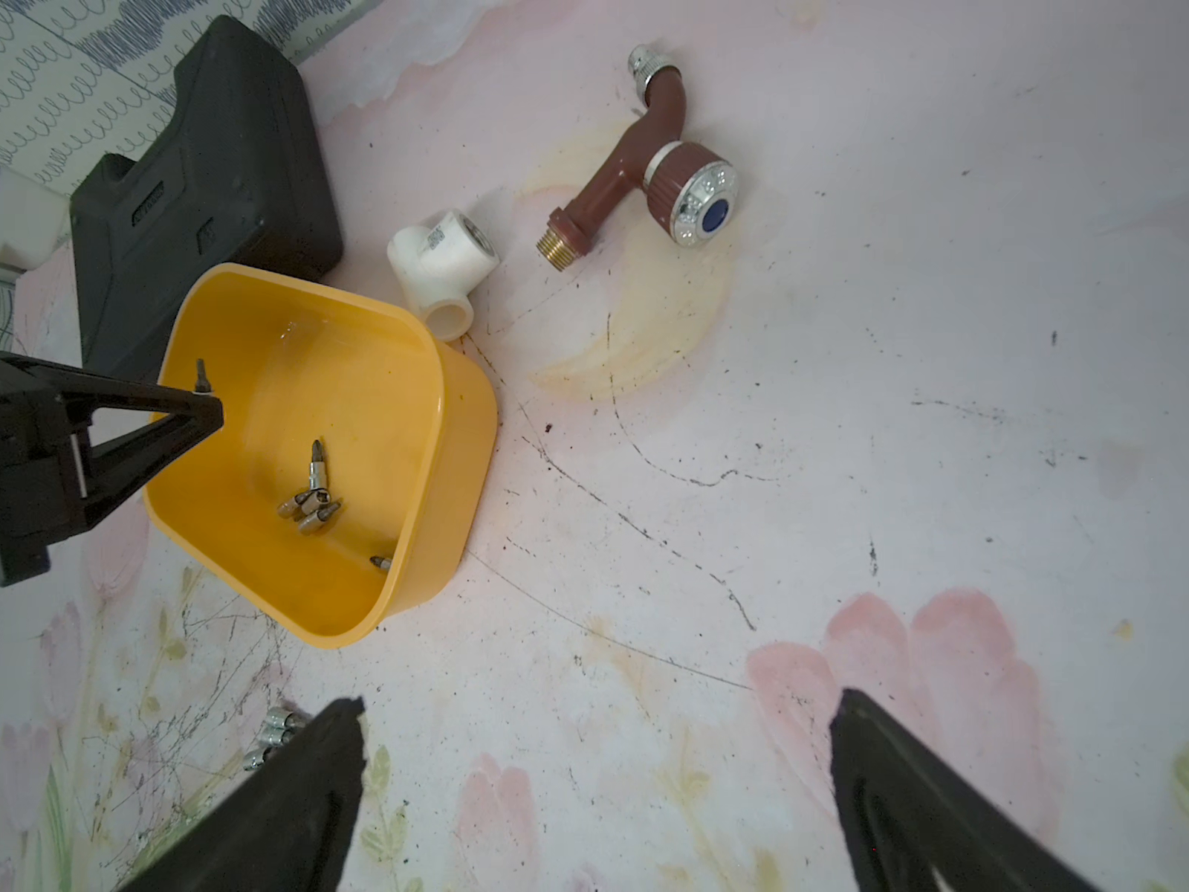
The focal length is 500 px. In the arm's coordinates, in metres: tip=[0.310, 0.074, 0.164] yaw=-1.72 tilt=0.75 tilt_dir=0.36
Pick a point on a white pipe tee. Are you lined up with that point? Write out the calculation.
White pipe tee: at (445, 267)
Going straight down, the gripper lands at: (728, 612)
Error right in the image ≈ -0.144 m
Error up in the image ≈ 0.170 m
Image right, in the arm's axes = (cos(yaw), sin(yaw)) = (cos(-1.72), sin(-1.72)) = (-0.149, -0.989)
Image up, in the arm's axes = (-sin(yaw), cos(yaw)) = (0.989, -0.149)
Move = error right × image right + error up × image up = -0.144 × (-0.149, -0.989) + 0.170 × (0.989, -0.149) = (0.190, 0.117) m
Target = tip + move = (0.310, 0.074) + (0.190, 0.117) = (0.500, 0.191) m
Distance to move = √(0.190² + 0.117²) = 0.223 m
Lined up (within 0.02 m)? 0.223 ≥ 0.02, so no
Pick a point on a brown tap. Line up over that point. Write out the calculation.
Brown tap: at (656, 178)
Going straight down, the gripper lands at: (728, 612)
Error right in the image ≈ -0.019 m
Error up in the image ≈ 0.184 m
Image right, in the arm's axes = (cos(yaw), sin(yaw)) = (cos(-1.72), sin(-1.72)) = (-0.149, -0.989)
Image up, in the arm's axes = (-sin(yaw), cos(yaw)) = (0.989, -0.149)
Move = error right × image right + error up × image up = -0.019 × (-0.149, -0.989) + 0.184 × (0.989, -0.149) = (0.185, -0.009) m
Target = tip + move = (0.310, 0.074) + (0.185, -0.009) = (0.495, 0.065) m
Distance to move = √(0.185² + (-0.009)²) = 0.185 m
Lined up already (within 0.02 m)? 0.185 ≥ 0.02, so no
